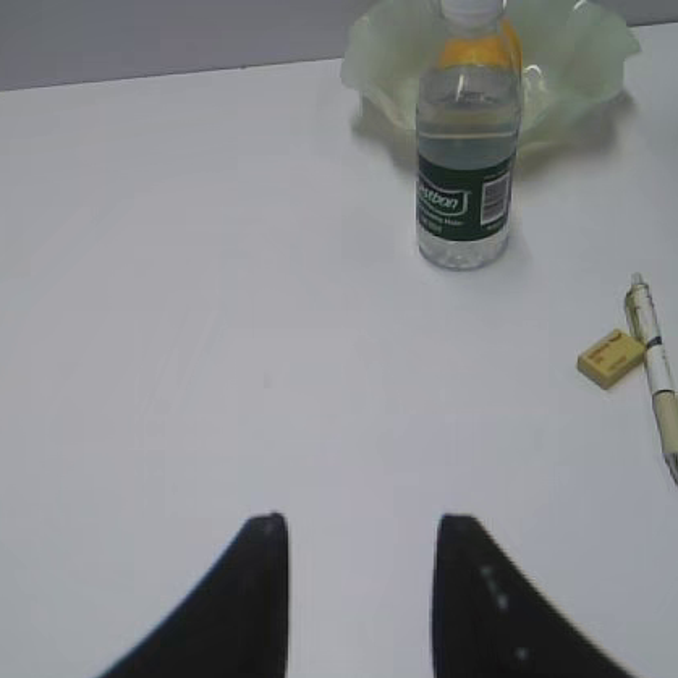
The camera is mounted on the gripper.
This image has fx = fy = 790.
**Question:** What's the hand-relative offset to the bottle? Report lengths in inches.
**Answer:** 2.5 to the right, 1.9 up, 13.7 forward

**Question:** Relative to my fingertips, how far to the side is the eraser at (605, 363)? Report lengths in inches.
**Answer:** 5.5 to the right

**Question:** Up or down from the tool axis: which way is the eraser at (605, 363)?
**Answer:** down

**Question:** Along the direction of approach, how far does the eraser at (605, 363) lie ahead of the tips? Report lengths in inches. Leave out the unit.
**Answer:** 12.0

